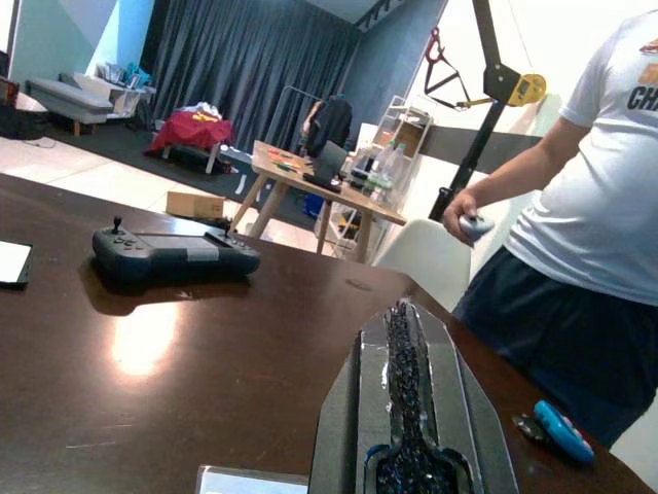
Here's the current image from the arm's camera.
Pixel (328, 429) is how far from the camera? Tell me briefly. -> From the lens, pixel (328, 429) is about 2.8 in away.
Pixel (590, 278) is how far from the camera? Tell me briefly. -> From the lens, pixel (590, 278) is about 28.9 in away.
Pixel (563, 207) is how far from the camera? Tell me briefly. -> From the lens, pixel (563, 207) is about 30.3 in away.
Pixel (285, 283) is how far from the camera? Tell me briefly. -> From the lens, pixel (285, 283) is about 26.4 in away.
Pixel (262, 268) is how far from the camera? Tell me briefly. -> From the lens, pixel (262, 268) is about 27.5 in away.
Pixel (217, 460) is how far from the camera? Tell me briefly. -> From the lens, pixel (217, 460) is about 11.6 in away.
